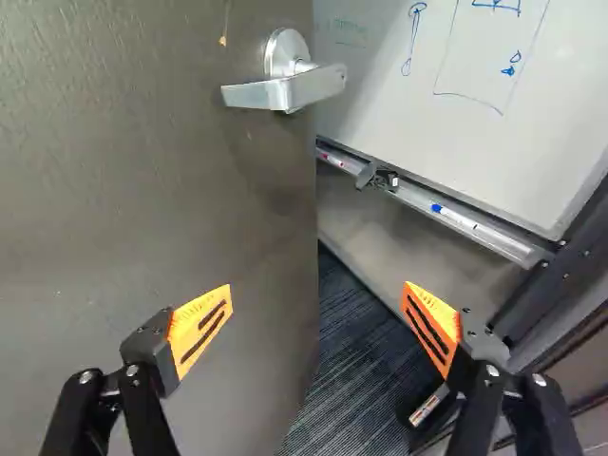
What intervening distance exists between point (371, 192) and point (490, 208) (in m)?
0.555

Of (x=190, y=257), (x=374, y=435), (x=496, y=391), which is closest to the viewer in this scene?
(x=496, y=391)

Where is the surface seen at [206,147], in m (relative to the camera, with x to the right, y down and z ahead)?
(-0.097, -0.083, 0.209)

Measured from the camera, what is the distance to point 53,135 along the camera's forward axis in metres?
0.122

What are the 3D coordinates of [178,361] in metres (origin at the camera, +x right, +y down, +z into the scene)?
(-0.071, 0.066, 0.119)

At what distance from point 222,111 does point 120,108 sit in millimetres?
87

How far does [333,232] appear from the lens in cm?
146.0

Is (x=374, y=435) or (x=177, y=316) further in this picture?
(x=374, y=435)

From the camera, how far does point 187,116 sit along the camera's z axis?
185 millimetres

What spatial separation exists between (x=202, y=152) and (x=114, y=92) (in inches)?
2.86

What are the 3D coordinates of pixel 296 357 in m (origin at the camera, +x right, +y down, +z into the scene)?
(-0.042, 0.339, 0.637)

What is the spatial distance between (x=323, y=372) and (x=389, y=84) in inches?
41.84

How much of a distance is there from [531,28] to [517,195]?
0.310m

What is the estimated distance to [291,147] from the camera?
1.075 feet

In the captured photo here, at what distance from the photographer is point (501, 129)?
18.72 inches

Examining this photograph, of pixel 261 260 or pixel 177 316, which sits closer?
pixel 177 316

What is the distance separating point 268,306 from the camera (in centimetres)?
40.2

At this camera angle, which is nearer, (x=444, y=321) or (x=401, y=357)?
(x=444, y=321)

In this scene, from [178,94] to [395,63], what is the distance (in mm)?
659

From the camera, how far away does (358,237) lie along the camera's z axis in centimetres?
126.1

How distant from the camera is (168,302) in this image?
0.719ft

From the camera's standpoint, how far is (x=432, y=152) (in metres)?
0.623

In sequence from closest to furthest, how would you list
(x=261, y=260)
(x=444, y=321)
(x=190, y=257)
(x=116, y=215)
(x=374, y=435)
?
(x=444, y=321) < (x=116, y=215) < (x=190, y=257) < (x=261, y=260) < (x=374, y=435)
